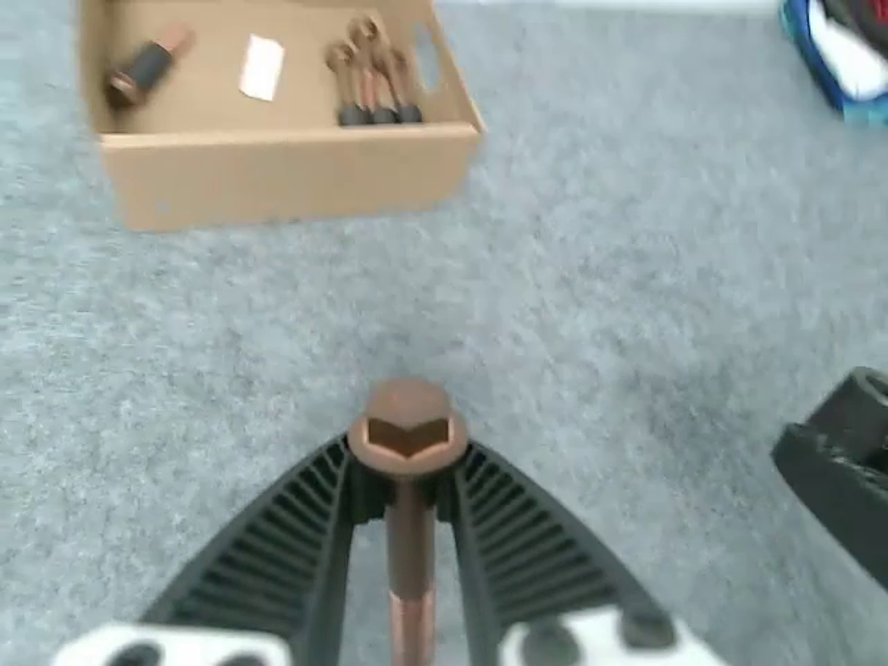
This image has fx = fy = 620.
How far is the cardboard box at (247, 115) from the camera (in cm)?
31.2
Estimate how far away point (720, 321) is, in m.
0.42
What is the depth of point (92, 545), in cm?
26.6
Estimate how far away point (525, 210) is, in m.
0.41
